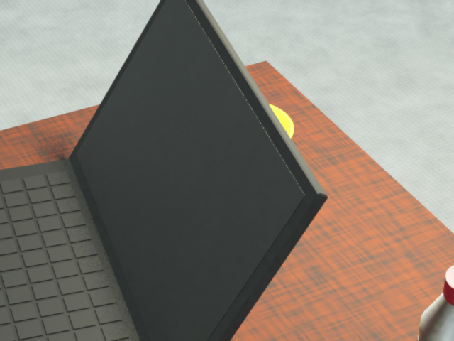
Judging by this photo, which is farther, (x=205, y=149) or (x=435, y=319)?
(x=205, y=149)

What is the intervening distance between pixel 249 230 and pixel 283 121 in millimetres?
311

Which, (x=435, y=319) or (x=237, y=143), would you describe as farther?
(x=237, y=143)

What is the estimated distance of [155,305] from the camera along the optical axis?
0.915 meters

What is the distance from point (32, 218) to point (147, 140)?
11.5 centimetres

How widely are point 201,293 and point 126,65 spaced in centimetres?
25.6

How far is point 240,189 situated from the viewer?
2.844ft

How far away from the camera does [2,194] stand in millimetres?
1053

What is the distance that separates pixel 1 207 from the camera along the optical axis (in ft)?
3.404

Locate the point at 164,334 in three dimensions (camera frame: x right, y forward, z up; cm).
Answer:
(-4.2, 89.4, -11.1)

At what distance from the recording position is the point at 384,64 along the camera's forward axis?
243.7 centimetres

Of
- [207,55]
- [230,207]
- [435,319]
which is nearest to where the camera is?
[435,319]

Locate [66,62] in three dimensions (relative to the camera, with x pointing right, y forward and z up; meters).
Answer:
(-0.293, 2.413, 0.197)

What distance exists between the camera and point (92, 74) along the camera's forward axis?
2379 millimetres

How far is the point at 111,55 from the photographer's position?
243.8cm

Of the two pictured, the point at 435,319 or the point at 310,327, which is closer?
the point at 435,319

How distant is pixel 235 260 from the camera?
849mm

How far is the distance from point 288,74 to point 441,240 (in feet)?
4.522

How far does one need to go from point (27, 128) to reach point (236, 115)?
31.2cm

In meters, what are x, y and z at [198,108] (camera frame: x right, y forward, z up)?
(-0.020, 0.942, 0.044)

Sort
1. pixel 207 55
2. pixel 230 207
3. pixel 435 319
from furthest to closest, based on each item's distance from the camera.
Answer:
1. pixel 207 55
2. pixel 230 207
3. pixel 435 319

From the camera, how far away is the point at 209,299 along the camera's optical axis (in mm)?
861

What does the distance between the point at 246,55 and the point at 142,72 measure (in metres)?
1.433
